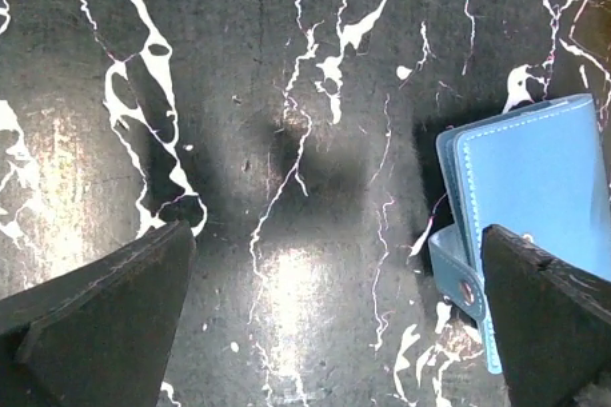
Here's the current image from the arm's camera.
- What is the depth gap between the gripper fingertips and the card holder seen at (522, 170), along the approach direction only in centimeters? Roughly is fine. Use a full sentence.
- Along the tool axis, the card holder seen at (522, 170) sits beyond the tool tip by 5 cm.
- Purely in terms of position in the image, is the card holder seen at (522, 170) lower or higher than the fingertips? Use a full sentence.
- In the image, the card holder seen at (522, 170) appears higher than the fingertips.
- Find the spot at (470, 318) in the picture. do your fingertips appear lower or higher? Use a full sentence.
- In the picture, the fingertips appear higher than the spot at (470, 318).
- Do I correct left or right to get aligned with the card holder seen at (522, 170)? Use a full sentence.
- Horizontally, the card holder seen at (522, 170) is offset from the gripper to the right.
